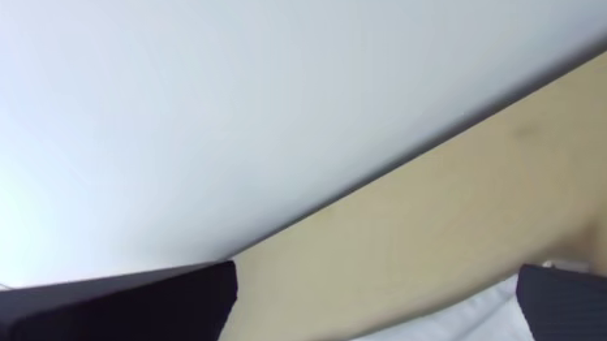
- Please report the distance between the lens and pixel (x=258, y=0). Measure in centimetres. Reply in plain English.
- The distance between the lens and pixel (x=258, y=0) is 38 cm.
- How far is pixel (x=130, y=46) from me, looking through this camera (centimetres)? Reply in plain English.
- The camera sees pixel (x=130, y=46) at a depth of 41 cm.
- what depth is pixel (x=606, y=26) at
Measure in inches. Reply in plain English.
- Along the camera's viewing axis, pixel (x=606, y=26) is 15 in out.
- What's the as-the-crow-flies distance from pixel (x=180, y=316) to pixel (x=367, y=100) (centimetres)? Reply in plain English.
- Going straight from pixel (x=180, y=316) to pixel (x=367, y=100) covers 43 cm.
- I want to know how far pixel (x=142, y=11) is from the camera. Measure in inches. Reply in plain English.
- The distance between the lens and pixel (x=142, y=11) is 15 in.
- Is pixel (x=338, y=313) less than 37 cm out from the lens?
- no
